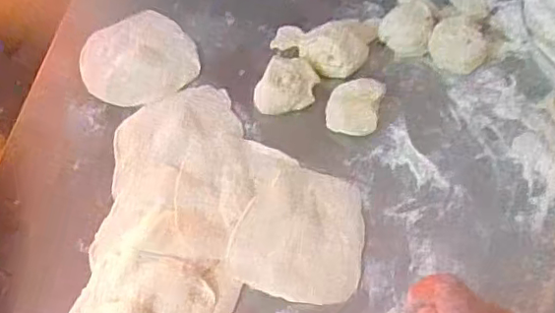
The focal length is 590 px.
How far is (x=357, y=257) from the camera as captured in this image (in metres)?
0.47

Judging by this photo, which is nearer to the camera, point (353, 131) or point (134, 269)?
point (134, 269)

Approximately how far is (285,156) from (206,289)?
13.5cm

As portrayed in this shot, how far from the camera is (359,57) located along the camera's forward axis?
552 mm

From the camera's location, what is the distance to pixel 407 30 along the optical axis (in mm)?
568

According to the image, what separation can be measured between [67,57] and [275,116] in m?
0.22

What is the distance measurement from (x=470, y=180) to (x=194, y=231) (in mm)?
237

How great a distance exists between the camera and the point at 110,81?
56.2 cm

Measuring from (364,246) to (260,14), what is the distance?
0.880 feet

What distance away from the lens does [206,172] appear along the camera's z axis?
50.5 centimetres

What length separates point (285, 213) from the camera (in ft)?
1.59

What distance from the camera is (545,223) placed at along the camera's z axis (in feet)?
1.57

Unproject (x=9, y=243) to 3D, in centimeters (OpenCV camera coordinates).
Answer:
(-22.4, 7.3, 49.1)

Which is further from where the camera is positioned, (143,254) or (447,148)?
(447,148)

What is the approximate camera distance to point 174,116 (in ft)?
1.77

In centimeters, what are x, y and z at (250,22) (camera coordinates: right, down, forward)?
(-2.8, -13.7, 59.9)

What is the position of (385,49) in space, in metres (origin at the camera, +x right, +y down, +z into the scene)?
(0.105, -0.104, 0.574)

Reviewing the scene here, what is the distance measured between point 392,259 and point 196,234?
0.16 meters

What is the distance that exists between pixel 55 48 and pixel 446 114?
15.12 inches

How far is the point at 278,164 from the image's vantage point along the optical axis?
1.679 feet
